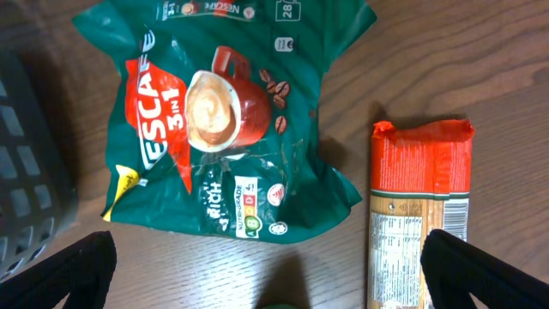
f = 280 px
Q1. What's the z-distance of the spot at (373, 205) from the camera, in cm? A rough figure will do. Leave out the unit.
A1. 25

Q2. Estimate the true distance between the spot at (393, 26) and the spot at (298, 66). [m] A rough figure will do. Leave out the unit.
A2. 0.13

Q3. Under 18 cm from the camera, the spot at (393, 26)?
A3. nope

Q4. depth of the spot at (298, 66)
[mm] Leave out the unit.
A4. 194

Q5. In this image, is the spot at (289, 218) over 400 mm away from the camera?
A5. nope

